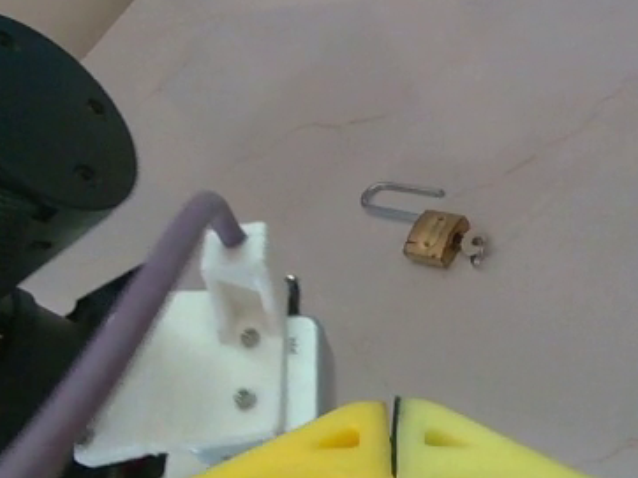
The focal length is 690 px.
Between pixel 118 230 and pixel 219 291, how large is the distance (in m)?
0.366

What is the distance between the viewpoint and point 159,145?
0.599 metres

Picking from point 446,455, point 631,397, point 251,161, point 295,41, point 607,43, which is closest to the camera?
point 446,455

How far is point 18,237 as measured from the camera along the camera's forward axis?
161mm

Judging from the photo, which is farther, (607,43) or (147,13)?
(147,13)

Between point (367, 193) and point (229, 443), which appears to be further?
point (367, 193)

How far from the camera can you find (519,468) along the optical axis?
0.072m

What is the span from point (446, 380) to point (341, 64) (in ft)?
0.943

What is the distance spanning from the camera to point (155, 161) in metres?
0.588

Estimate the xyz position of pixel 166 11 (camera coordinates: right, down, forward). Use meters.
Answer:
(-0.168, -0.252, 0.768)

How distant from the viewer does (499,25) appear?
18.03 inches

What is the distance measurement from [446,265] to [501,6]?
216 millimetres

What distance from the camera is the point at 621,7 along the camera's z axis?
1.334 ft

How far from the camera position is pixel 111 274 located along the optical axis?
1.720 feet

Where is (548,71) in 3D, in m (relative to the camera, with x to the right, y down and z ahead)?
(0.142, -0.103, 0.409)

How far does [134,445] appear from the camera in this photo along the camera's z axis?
0.689 feet

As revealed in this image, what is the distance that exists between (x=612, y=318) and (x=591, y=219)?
57 millimetres

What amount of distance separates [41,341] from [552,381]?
0.205 metres

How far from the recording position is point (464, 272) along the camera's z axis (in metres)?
0.358

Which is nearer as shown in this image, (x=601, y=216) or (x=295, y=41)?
(x=601, y=216)

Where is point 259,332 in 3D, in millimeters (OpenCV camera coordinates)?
(-17, 28, 212)

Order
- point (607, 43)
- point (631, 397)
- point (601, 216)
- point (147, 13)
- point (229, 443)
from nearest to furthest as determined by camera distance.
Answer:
point (229, 443)
point (631, 397)
point (601, 216)
point (607, 43)
point (147, 13)

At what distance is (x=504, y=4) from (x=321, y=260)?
0.735 ft
